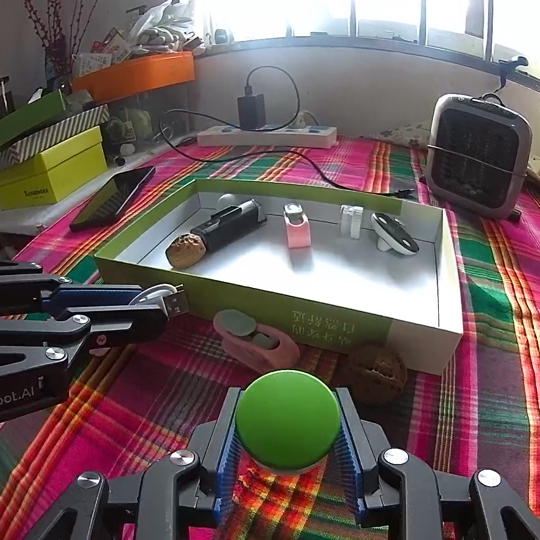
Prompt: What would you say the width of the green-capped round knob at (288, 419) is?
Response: 3.2 cm.

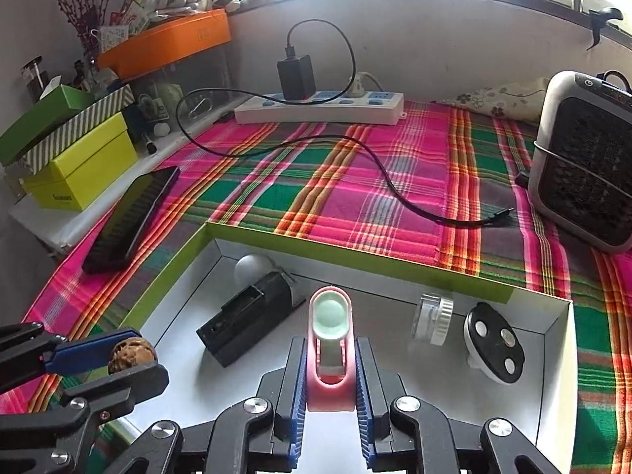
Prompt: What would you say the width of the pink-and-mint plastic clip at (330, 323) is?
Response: 1.7 cm.

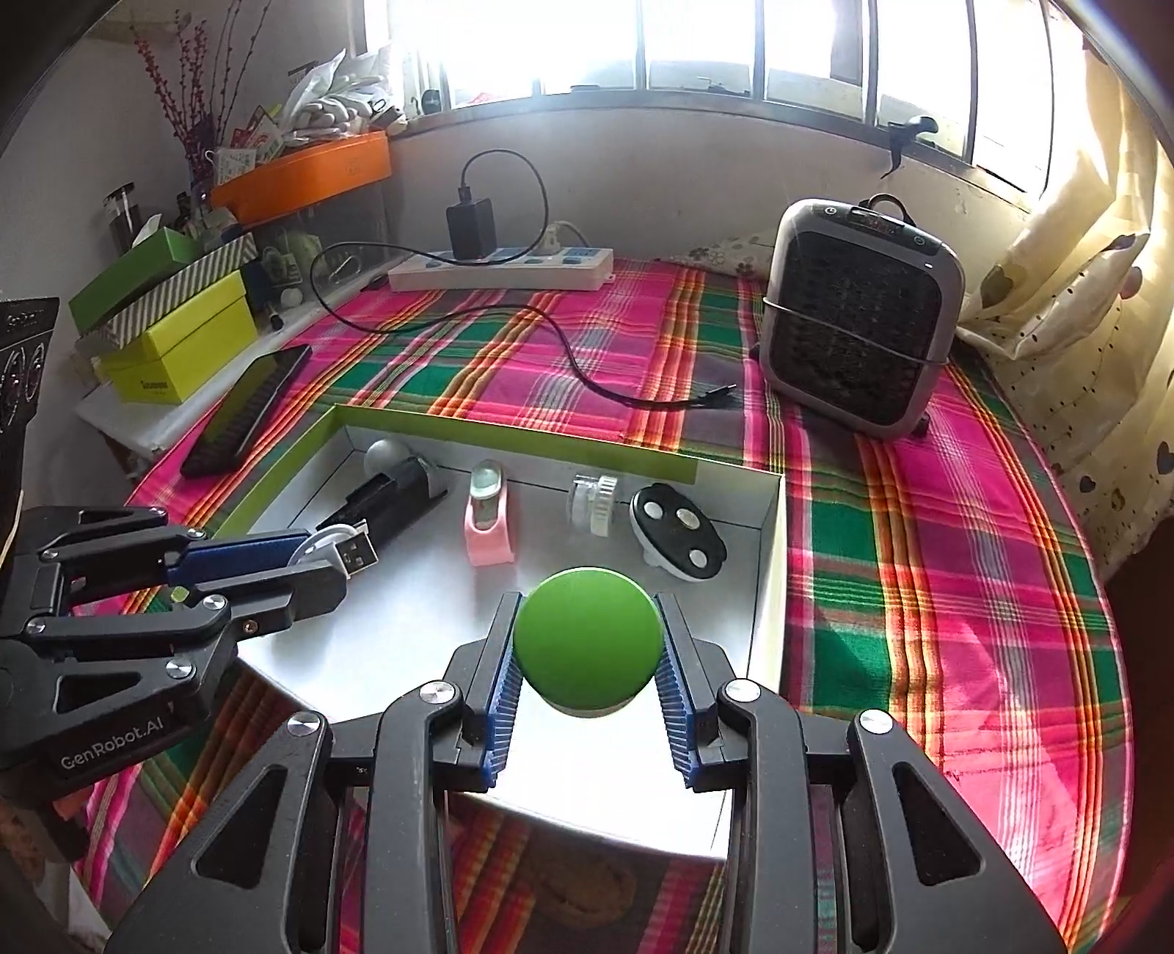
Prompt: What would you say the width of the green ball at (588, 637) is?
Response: 3.2 cm.

